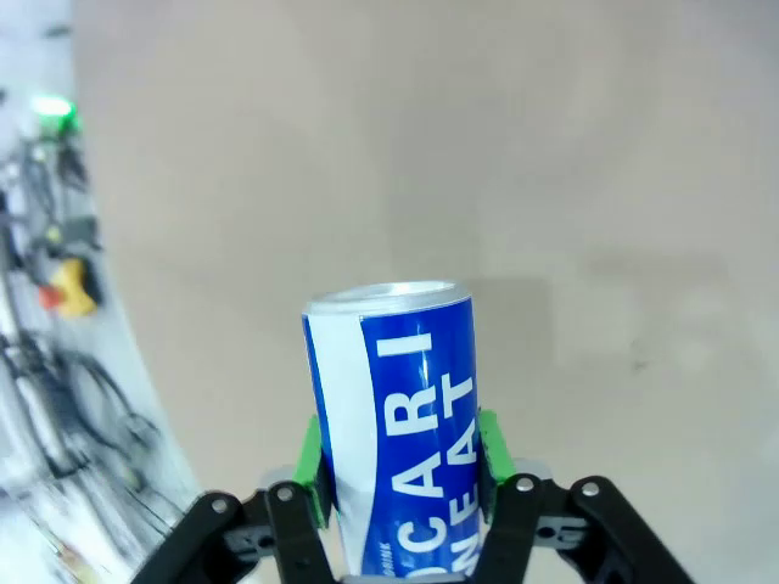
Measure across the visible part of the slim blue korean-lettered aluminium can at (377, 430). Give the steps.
Actual size ≈ 4.1 cm
Edges: (322, 434), (477, 425)
Apparent size = √((477 - 322)² + (434 - 425)²) = 155 px
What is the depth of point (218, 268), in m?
0.318
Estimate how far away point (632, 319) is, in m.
0.213
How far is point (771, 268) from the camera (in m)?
0.174
